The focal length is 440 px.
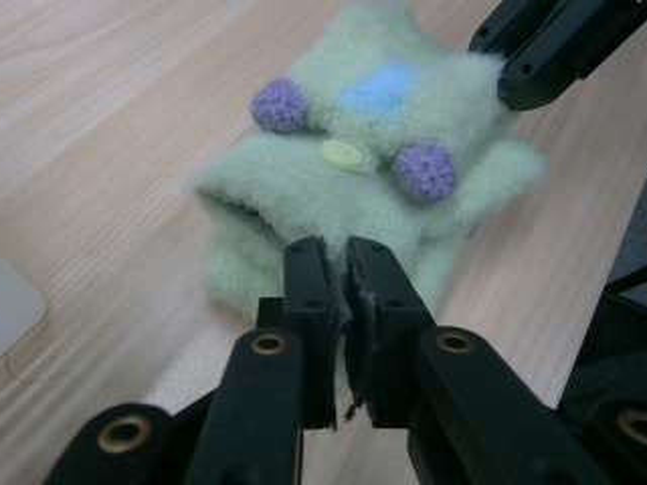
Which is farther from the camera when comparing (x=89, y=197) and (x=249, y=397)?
(x=89, y=197)

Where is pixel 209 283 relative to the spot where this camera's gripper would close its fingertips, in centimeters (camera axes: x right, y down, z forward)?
(-3.4, 0.3, 0.1)

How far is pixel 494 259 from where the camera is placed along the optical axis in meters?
0.15

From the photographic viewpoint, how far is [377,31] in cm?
13.6

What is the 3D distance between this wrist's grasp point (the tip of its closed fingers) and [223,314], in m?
0.04

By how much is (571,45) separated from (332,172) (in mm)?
81

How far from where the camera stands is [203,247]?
0.15 metres

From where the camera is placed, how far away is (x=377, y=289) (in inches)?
3.08

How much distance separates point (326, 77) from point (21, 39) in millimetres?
167

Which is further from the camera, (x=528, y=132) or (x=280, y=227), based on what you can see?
(x=528, y=132)

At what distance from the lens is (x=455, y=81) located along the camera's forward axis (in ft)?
0.42

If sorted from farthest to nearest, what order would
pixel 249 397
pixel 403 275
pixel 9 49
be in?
pixel 9 49, pixel 403 275, pixel 249 397

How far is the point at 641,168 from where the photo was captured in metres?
0.18

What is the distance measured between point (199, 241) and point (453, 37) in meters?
0.16

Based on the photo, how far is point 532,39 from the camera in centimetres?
13.6

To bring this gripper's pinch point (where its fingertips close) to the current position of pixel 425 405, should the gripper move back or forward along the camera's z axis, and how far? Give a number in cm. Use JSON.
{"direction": "back", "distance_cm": 4.2}

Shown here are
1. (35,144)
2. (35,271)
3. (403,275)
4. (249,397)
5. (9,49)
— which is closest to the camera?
(249,397)

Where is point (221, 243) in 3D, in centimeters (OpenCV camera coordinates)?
(-2.7, 0.0, 11.5)

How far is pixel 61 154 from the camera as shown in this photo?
164mm

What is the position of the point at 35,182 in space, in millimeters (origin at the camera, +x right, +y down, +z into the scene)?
(-107, -22, 157)

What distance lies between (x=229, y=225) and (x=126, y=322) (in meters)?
0.05

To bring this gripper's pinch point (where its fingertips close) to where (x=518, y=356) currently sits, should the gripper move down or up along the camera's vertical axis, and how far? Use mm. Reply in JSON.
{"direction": "down", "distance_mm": 27}

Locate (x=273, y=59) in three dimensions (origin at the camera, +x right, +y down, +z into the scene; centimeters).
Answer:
(-2.3, -8.4, 19.9)

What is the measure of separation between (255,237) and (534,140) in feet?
0.44

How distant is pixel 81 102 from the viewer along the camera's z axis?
0.588ft

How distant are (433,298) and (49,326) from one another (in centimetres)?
11.5

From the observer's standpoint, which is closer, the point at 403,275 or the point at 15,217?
the point at 403,275
